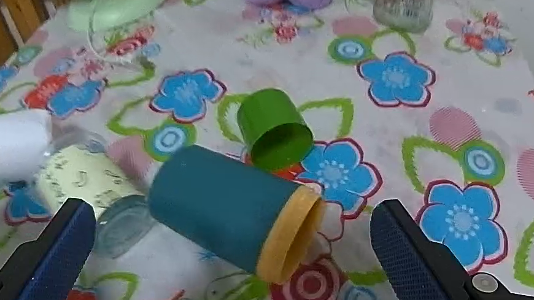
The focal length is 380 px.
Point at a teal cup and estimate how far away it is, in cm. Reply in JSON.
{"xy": [229, 212], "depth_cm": 22.1}
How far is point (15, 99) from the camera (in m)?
0.430
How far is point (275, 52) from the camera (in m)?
0.425
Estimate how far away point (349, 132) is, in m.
0.322
